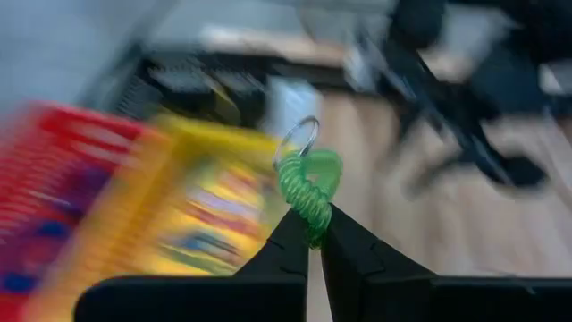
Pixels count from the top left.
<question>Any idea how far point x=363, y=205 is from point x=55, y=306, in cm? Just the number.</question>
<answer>33.7</answer>
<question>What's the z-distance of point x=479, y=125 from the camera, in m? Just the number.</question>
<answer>0.265</answer>
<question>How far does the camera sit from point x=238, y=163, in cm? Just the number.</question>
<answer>22.6</answer>
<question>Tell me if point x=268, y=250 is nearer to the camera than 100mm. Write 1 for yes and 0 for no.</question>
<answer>1</answer>
